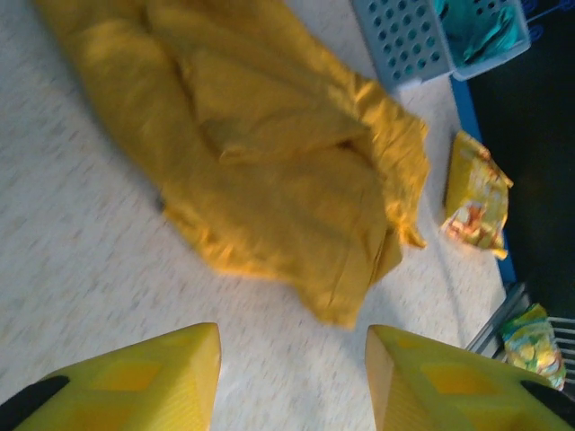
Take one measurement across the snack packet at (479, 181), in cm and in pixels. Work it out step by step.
Actual size ≈ 14.1 cm
Opposite edges: (473, 246), (484, 145)
Apparent size = √((484 - 473)² + (246 - 145)²) = 102 px
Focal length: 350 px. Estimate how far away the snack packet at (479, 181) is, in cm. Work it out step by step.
Depth = focal length · actual size / apparent size = 350 · 14.1 / 102 = 48.4 cm
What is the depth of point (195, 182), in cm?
21.3
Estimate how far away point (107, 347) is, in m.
0.204
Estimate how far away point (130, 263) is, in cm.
21.7
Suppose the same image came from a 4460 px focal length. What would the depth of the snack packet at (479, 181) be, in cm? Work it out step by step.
Depth = focal length · actual size / apparent size = 4460 · 14.1 / 102 = 616.5 cm
